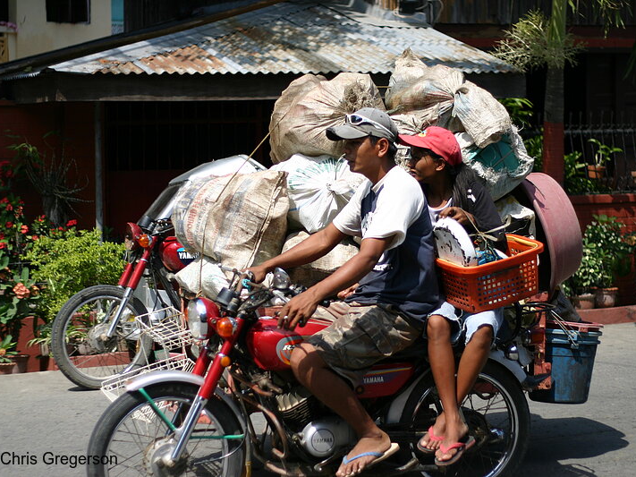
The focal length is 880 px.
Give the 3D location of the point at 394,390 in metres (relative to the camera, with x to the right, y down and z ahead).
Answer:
(0.39, 0.78, 4.52)

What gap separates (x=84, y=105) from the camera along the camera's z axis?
8955 mm

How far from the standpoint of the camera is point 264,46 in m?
8.96

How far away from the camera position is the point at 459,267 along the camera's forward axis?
430 centimetres

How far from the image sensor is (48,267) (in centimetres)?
749

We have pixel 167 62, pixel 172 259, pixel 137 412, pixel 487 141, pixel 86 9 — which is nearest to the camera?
pixel 137 412

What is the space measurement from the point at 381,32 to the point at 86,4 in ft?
37.3

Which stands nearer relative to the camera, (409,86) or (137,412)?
(137,412)

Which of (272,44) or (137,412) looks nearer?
(137,412)

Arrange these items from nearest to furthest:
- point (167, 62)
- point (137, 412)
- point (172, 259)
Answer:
point (137, 412) → point (172, 259) → point (167, 62)

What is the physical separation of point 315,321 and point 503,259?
992 mm

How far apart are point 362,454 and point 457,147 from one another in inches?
69.1

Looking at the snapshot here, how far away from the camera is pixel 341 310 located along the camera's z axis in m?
4.55

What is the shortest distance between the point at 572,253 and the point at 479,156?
2.91ft

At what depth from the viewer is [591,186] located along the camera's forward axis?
1016cm

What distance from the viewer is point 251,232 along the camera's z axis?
5512 mm

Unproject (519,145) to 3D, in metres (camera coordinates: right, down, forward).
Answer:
(1.32, -0.61, 5.78)

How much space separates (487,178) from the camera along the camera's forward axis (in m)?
5.59

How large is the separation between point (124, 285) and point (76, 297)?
40 cm

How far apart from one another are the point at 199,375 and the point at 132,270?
2.95 metres

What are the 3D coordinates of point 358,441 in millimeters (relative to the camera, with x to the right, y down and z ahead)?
(198, 998, 4345)

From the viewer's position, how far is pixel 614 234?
9.67 meters

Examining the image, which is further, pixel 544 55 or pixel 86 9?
pixel 86 9
